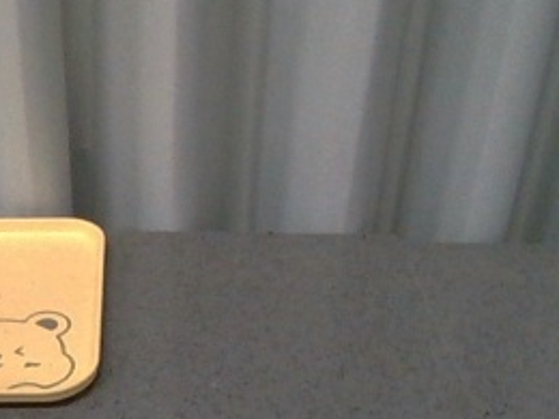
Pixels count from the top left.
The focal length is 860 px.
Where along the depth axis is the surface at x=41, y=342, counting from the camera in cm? 56.0
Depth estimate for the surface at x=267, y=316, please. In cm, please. 62.0
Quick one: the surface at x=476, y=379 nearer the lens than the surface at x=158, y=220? Yep.
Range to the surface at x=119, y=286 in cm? 64.2
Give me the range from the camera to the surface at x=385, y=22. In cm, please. 68.7
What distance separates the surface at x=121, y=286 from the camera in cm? 64.2
